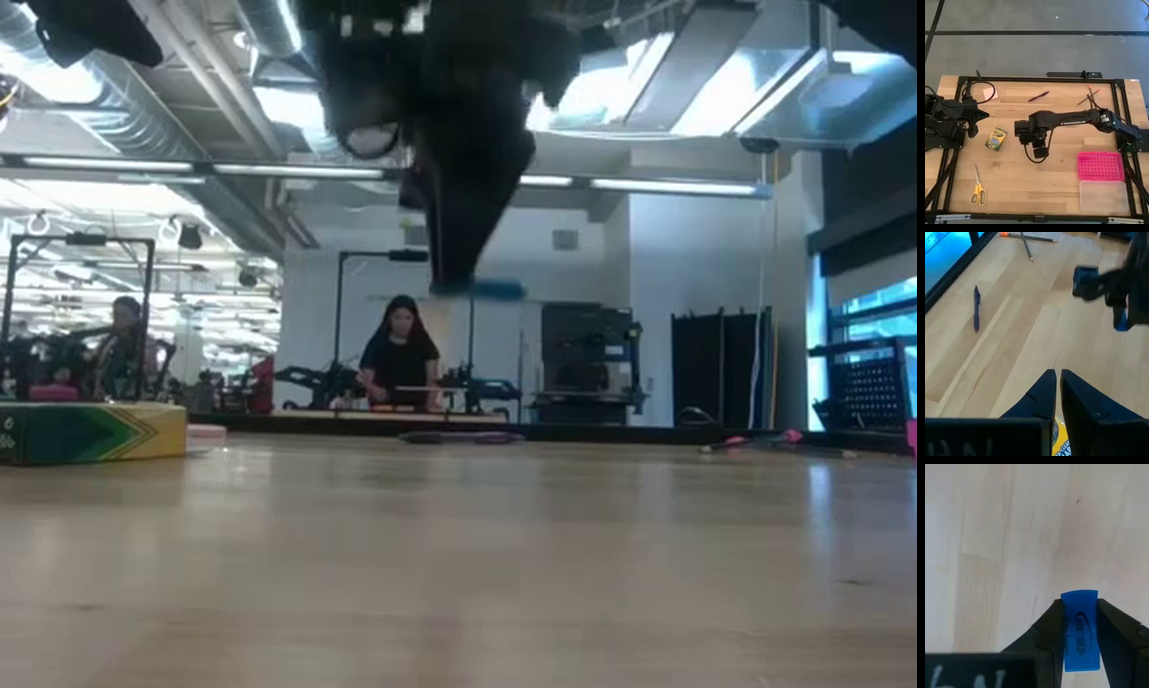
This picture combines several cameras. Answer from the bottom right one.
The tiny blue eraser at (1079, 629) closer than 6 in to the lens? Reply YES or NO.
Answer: YES
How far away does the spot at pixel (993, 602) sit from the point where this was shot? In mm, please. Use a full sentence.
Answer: The distance from the camera to the spot at pixel (993, 602) is 217 mm.
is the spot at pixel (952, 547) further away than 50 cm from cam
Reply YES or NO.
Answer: NO
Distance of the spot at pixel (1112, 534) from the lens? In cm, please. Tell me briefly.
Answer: The spot at pixel (1112, 534) sits 17.8 cm from the camera.
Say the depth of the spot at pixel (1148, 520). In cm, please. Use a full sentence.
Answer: The distance between the lens and the spot at pixel (1148, 520) is 17.0 cm.
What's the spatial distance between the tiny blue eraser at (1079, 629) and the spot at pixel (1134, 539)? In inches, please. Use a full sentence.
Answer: As the crow flies, the tiny blue eraser at (1079, 629) to the spot at pixel (1134, 539) is 4.8 in.
